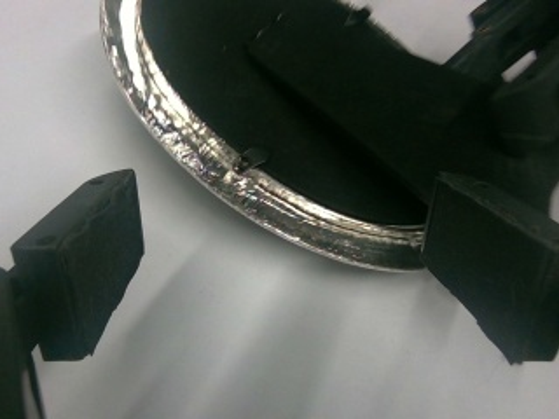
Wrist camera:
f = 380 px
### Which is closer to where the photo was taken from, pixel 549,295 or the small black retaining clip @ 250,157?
pixel 549,295

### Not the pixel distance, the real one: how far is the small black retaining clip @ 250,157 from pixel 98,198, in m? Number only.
0.051

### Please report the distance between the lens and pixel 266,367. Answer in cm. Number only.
11.0

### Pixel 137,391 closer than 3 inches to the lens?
no

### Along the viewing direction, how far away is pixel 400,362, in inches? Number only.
4.8

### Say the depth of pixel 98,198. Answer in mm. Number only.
79

